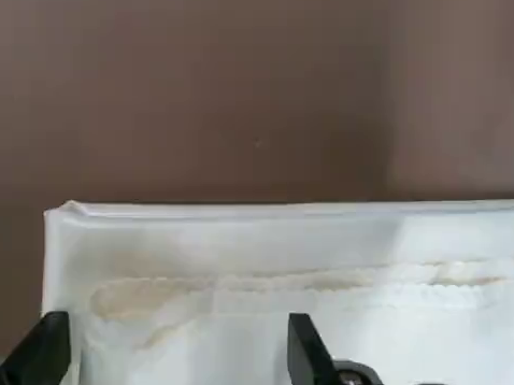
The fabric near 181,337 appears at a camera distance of 164 mm.
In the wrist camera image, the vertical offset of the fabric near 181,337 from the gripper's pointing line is 9 mm down.
